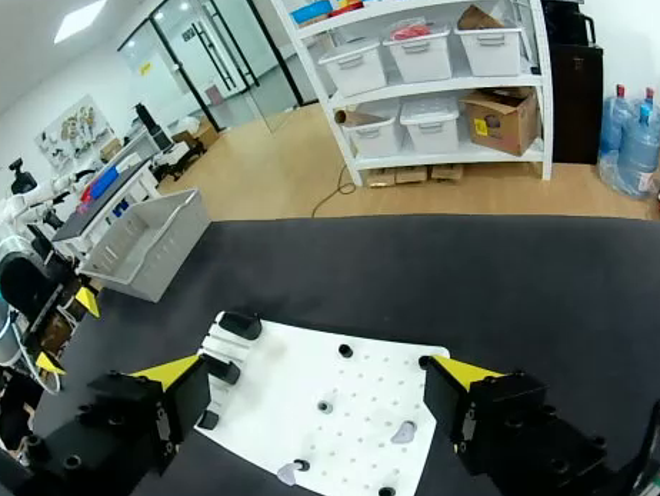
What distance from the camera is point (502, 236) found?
12.35 inches

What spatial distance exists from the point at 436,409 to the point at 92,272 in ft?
2.624

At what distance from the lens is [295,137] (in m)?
2.846

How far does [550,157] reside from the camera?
3.997ft

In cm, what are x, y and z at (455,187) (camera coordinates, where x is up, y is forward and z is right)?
(33.1, 153.7, 68.3)

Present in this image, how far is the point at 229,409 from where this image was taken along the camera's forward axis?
0.282 m

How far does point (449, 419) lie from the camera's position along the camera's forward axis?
0.078 metres

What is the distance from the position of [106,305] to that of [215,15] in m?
3.078

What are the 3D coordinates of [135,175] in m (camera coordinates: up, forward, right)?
(0.456, 1.545, -1.196)

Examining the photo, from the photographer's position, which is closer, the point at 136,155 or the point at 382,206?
the point at 382,206

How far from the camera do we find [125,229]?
26.80 inches

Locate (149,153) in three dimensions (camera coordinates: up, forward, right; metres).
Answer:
(1.411, 3.741, -2.658)

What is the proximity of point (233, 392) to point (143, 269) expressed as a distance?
29.1cm

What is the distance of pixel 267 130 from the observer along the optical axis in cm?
332.3

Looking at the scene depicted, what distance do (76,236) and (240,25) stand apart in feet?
9.909

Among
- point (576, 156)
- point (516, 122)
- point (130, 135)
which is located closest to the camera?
point (516, 122)

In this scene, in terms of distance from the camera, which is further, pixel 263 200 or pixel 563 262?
pixel 263 200

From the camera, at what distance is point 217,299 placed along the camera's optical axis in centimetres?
42.5

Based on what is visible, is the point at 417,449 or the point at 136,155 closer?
the point at 417,449

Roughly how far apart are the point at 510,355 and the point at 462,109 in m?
1.509

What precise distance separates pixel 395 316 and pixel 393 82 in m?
1.361

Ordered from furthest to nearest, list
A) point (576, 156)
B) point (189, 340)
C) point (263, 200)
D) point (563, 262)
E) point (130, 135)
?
point (130, 135) → point (263, 200) → point (576, 156) → point (189, 340) → point (563, 262)

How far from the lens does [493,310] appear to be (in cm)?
26.0
